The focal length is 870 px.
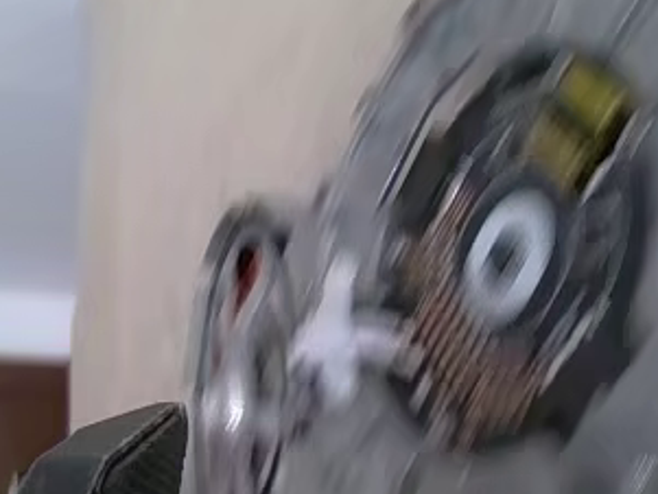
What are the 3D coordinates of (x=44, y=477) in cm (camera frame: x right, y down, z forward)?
(-2.6, 2.1, 7.6)

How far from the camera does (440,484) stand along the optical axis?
10.5cm

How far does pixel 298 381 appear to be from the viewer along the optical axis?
14.3cm

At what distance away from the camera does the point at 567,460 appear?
0.086 m

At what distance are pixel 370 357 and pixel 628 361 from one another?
0.155 ft

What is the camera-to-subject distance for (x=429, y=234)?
0.391ft

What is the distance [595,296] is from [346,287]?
5.1 cm

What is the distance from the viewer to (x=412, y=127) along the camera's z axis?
12.9 cm

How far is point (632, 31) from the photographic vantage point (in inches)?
3.66

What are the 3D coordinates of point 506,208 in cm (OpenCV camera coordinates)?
(2.2, -0.5, 10.6)

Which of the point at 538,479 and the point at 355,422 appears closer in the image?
the point at 538,479

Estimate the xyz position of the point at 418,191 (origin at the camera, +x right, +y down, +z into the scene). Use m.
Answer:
(0.013, -0.008, 0.124)

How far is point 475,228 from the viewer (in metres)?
0.111

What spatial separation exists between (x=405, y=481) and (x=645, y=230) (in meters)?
0.047

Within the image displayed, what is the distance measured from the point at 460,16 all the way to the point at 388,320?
0.045m

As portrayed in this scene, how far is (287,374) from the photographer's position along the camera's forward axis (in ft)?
0.484

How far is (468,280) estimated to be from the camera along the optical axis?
0.359 ft

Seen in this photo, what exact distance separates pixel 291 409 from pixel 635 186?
0.074 metres

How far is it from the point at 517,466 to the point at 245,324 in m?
0.086

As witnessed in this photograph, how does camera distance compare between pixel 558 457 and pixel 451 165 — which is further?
pixel 451 165
